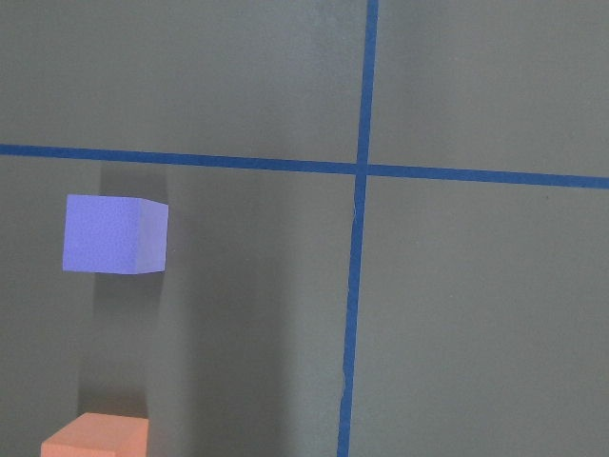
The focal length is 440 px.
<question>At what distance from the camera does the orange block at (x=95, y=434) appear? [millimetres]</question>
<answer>365 millimeters</answer>
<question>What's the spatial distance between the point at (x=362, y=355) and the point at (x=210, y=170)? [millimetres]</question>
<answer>217 millimeters</answer>
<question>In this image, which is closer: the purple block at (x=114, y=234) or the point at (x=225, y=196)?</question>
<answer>the purple block at (x=114, y=234)</answer>
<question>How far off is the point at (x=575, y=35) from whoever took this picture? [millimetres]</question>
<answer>390 millimeters</answer>
